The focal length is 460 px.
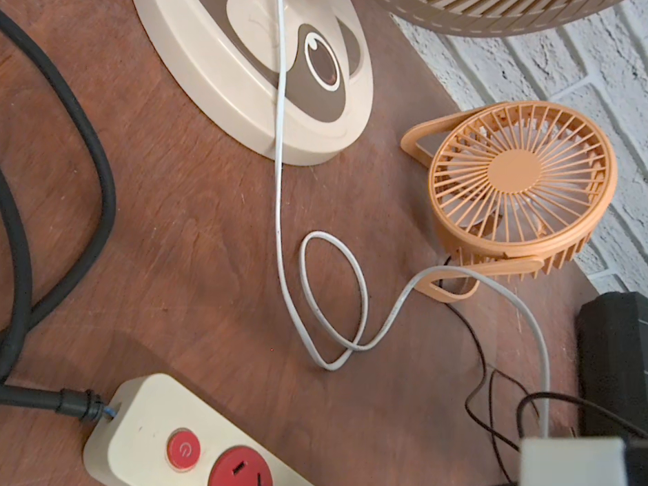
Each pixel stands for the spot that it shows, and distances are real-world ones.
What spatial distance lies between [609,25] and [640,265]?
0.333 m

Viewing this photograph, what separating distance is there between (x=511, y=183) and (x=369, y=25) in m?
0.209

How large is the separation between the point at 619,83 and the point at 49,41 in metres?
0.585

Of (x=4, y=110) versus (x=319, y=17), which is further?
(x=319, y=17)

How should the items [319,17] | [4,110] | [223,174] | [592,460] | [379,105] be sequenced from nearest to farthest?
[592,460] < [4,110] < [223,174] < [319,17] < [379,105]

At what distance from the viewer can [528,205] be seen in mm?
382

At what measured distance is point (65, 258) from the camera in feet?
0.647

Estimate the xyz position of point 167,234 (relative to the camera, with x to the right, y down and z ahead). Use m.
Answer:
(-0.086, -0.004, 0.241)

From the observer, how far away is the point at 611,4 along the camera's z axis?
0.290 metres

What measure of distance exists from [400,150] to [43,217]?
327 millimetres

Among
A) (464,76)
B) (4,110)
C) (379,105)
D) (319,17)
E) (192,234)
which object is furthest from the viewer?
(464,76)

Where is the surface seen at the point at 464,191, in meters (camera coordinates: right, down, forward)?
(0.108, -0.036, 0.399)

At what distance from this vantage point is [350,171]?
0.384 meters

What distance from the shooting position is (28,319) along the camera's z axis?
171mm

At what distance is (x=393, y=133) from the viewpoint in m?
0.453

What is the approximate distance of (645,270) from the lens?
0.732 metres

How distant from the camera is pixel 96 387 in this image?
0.622 feet

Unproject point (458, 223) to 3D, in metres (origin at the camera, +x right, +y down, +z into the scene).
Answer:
(0.102, -0.012, 0.389)

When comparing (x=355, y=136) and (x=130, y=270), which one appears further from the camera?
(x=355, y=136)

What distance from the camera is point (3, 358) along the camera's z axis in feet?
0.524

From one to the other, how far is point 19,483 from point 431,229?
1.228 ft

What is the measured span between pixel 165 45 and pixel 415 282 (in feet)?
0.774

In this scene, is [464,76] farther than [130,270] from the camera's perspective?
Yes
